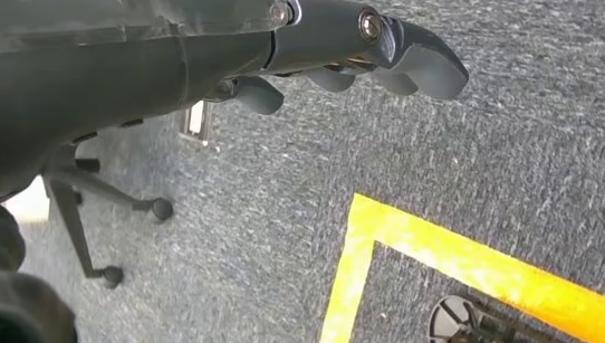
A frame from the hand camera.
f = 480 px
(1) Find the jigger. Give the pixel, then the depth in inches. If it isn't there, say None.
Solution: None
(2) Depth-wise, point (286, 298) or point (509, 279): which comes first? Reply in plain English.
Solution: The closer one is point (509, 279).
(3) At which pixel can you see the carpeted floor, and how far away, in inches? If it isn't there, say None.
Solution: (591, 136), 22 inches
